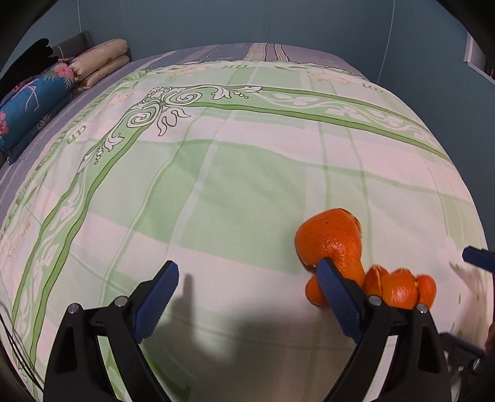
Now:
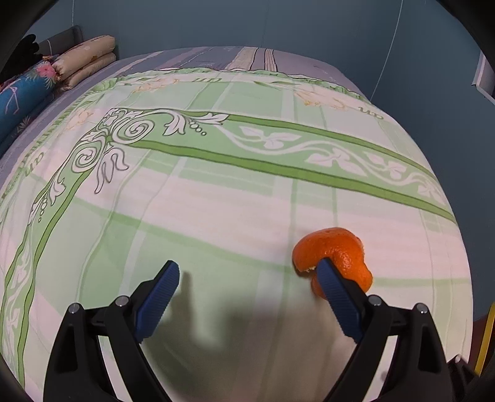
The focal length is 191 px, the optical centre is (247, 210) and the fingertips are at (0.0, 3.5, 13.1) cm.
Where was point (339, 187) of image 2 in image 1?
[351, 127]
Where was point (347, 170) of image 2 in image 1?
[355, 118]
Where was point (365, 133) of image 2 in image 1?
[367, 98]
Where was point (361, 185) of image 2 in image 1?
[367, 127]
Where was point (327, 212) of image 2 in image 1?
[345, 140]
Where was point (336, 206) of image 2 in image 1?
[351, 137]
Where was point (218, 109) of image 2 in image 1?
[252, 84]
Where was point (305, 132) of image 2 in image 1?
[322, 96]
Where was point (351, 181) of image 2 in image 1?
[360, 124]
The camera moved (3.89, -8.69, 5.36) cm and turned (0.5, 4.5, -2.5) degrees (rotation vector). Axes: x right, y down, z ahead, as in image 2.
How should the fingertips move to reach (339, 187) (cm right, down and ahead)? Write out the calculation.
In image 1: (351, 127)
Lens distortion: too large to triangulate
Depth ≈ 18.4 cm
Right of the camera ≈ 9.8 cm
Down from the camera ≈ -2.4 cm
From the fingertips = (right, down, depth) - fingertips = (9.8, -2.4, 18.4) - (0.0, 3.5, 13.1) = (9.8, -5.9, 5.3) cm
Would closing now pinch that exact spot? no
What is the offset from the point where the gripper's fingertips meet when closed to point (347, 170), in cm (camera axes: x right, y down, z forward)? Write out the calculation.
In image 1: (355, 118)
Lens distortion: too large to triangulate
Depth ≈ 19.5 cm
Right of the camera ≈ 11.5 cm
Down from the camera ≈ -4.6 cm
From the fingertips = (right, down, depth) - fingertips = (11.5, -4.6, 19.5) - (0.0, 3.5, 13.1) = (11.5, -8.1, 6.4) cm
Would closing now pinch that exact spot? no
